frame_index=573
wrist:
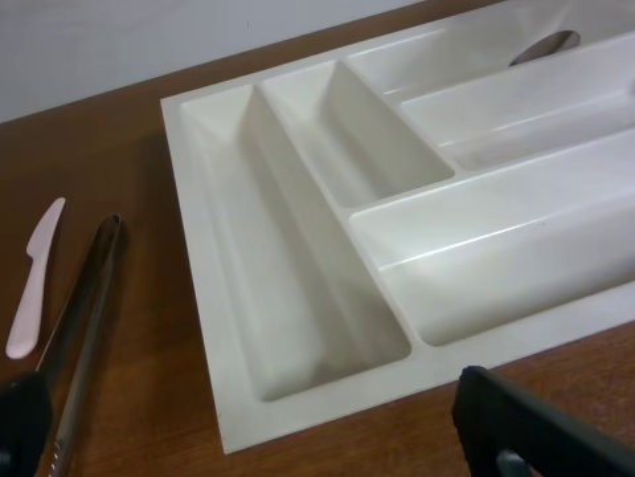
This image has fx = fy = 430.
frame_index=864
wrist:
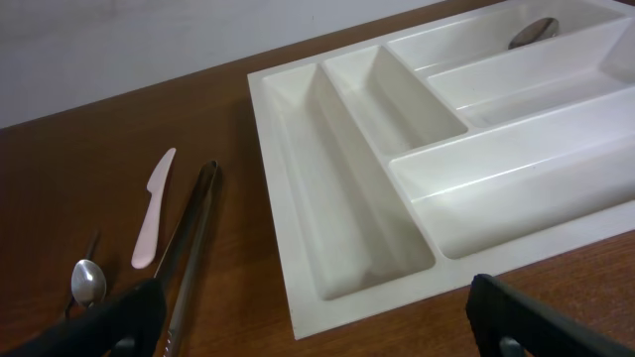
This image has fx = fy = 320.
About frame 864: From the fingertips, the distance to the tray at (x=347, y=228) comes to 17.9 cm.
